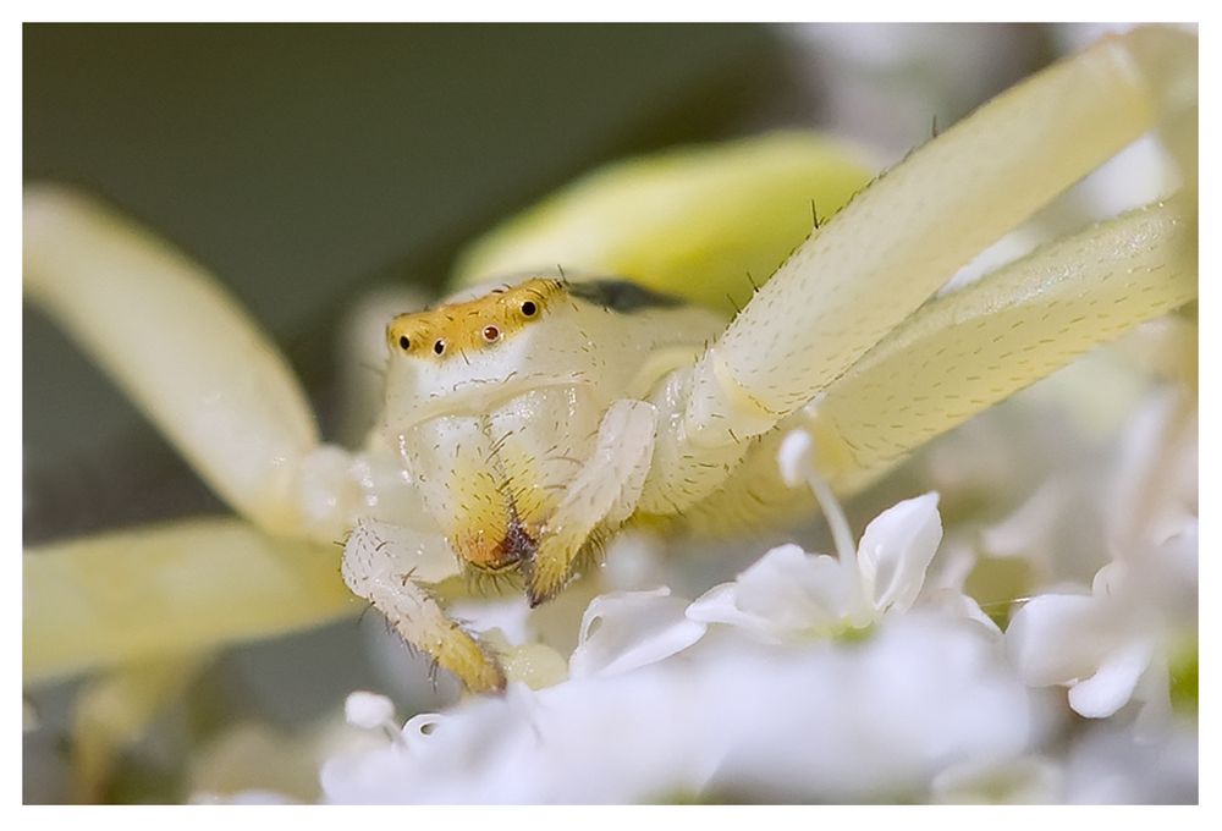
- measured depth of the crab spider: 20 millimetres.
